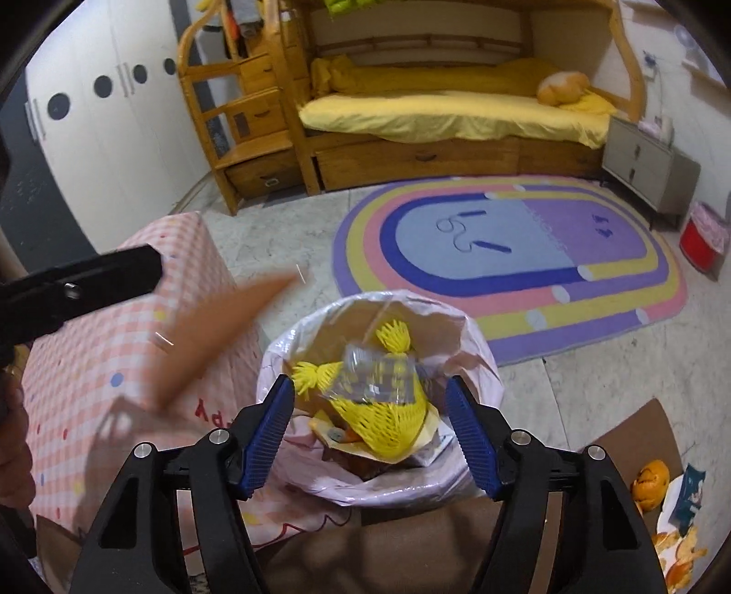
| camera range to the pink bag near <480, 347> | 29 cm. |
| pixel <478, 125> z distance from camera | 93 cm. |
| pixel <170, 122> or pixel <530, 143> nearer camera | Pixel <530, 143>. |
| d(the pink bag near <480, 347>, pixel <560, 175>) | 138 cm. |
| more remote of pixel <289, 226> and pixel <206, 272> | Pixel <289, 226>. |
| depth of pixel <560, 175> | 108 cm. |
